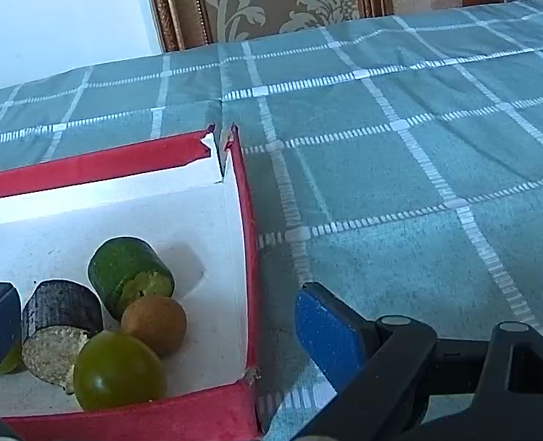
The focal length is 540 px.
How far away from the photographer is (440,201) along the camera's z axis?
28.8cm

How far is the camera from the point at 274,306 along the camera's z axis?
240 millimetres

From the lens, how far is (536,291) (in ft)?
0.729

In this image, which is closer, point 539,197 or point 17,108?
point 539,197

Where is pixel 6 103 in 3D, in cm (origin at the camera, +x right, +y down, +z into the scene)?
(-28.6, -12.5, 53.0)

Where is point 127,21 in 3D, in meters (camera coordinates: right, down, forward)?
(-0.230, -0.328, 0.828)

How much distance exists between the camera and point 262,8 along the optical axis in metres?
0.819

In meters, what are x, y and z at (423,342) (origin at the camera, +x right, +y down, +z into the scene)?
(0.027, 0.021, 0.091)

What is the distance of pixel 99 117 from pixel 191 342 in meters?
0.292

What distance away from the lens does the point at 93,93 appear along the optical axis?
1.675ft

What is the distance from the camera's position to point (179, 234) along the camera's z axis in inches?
11.30

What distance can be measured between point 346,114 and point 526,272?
0.202 metres

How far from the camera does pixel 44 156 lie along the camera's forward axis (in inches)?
16.06

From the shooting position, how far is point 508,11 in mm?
573

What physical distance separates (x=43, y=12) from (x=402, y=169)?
2.281ft

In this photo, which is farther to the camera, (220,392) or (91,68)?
(91,68)

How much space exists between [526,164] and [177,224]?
21.2 centimetres

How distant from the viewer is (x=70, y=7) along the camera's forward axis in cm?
78.1

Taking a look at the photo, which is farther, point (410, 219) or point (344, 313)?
point (410, 219)

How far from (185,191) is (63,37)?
0.622m

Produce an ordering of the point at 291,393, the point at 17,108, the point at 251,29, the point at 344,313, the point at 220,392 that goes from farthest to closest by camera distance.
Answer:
1. the point at 251,29
2. the point at 17,108
3. the point at 291,393
4. the point at 220,392
5. the point at 344,313

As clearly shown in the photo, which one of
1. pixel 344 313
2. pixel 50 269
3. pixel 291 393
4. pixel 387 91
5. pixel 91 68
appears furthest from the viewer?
pixel 91 68
